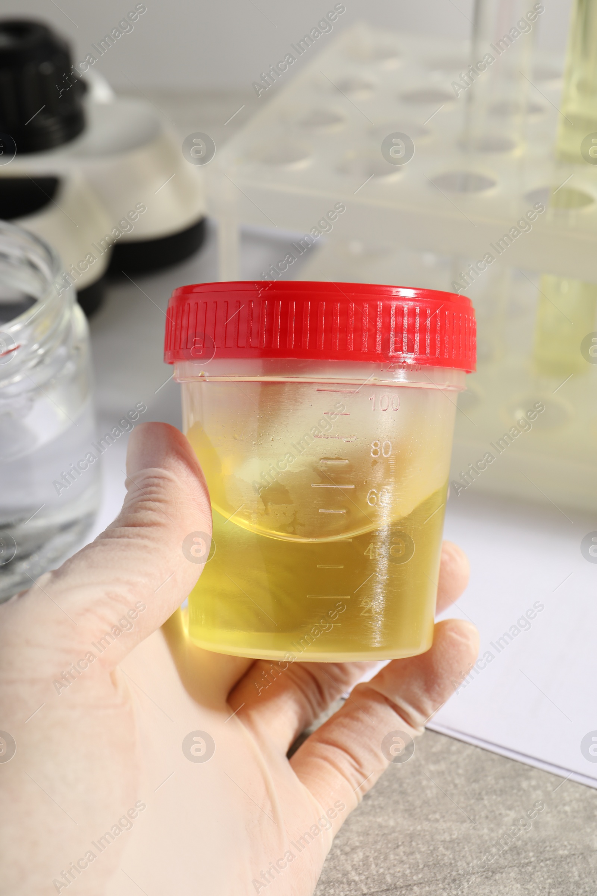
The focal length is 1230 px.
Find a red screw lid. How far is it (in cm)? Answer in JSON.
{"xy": [319, 323], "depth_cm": 24.5}
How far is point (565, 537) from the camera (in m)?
0.362
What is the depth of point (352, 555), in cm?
26.2
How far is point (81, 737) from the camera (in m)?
0.244
